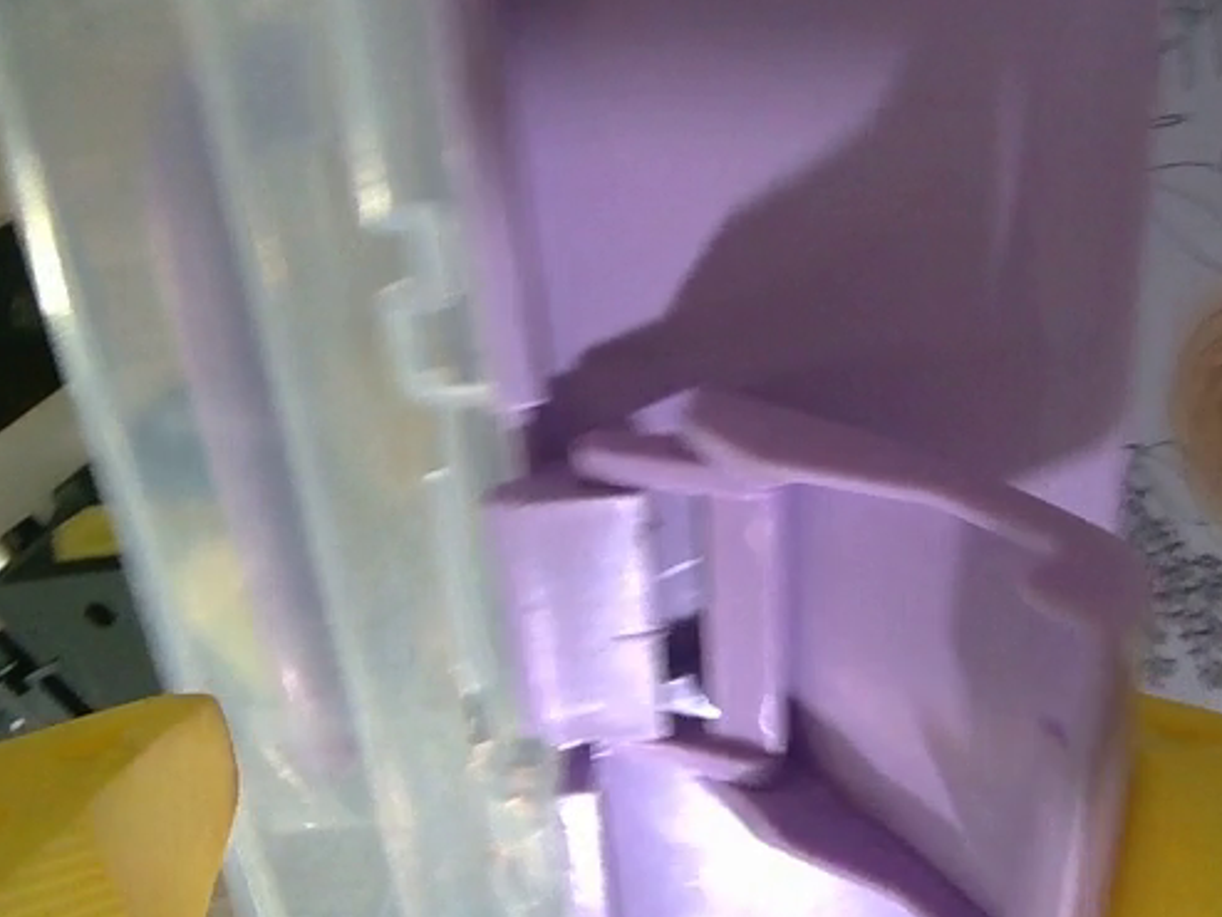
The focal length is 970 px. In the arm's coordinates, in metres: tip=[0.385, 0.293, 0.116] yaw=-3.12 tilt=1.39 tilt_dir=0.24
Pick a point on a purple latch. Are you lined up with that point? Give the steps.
Purple latch: at (893, 836)
Spot straight below the gripper: (694, 722)
Offset right in the image ≈ 0.014 m
Offset up in the image ≈ -0.002 m
Image right, in the arm's axes = (cos(yaw), sin(yaw)) = (cos(-3.12), sin(-3.12)) = (-1.000, -0.022)
Image up, in the arm's axes = (-sin(yaw), cos(yaw)) = (0.022, -1.000)
Move = offset right * image right + offset up * image up = 0.014 * (-1.000, -0.022) + (-0.002) * (0.022, -1.000) = (-0.014, 0.002) m
Target = tip + move = (0.385, 0.293) + (-0.014, 0.002) = (0.371, 0.295) m
Distance to move = sqrt((-0.014)^2 + 0.002^2) = 0.014 m
Lined up (within 0.02 m)? 0.014 < 0.02, so yes
